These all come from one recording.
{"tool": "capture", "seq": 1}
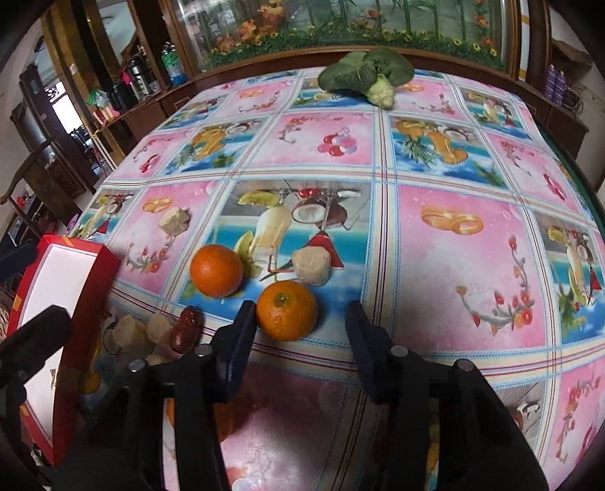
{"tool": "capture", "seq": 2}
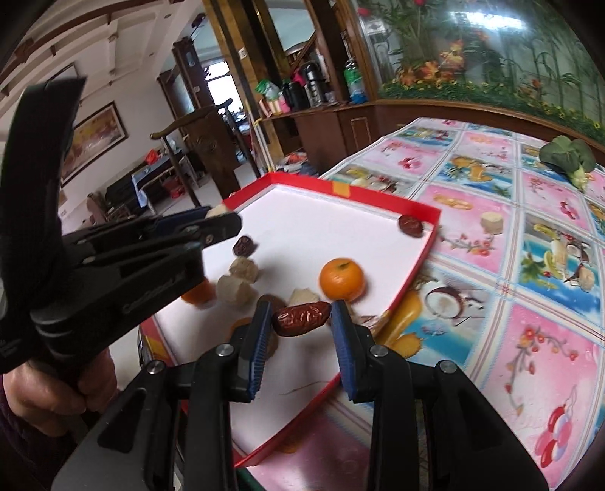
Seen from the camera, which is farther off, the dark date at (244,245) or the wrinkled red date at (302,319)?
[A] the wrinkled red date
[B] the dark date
[B] the dark date
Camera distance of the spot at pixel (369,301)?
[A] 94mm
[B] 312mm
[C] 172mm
[C] 172mm
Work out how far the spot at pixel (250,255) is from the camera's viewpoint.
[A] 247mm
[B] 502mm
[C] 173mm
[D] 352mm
[A] 247mm
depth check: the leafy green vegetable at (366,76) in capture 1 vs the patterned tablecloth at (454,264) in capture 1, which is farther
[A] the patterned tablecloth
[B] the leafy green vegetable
[B] the leafy green vegetable
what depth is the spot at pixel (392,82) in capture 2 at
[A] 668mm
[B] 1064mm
[B] 1064mm
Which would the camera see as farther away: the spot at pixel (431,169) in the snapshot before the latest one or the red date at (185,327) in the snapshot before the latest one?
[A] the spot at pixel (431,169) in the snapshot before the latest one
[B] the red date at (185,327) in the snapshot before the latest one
[A] the spot at pixel (431,169) in the snapshot before the latest one
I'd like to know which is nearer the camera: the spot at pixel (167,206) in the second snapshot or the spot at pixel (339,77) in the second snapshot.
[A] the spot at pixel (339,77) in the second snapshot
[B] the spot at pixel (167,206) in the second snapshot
[A] the spot at pixel (339,77) in the second snapshot
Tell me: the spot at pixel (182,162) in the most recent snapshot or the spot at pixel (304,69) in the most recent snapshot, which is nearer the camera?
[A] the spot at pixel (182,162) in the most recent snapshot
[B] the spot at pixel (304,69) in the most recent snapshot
[B] the spot at pixel (304,69) in the most recent snapshot
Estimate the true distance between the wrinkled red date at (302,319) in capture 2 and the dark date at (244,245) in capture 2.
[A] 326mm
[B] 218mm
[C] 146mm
[C] 146mm
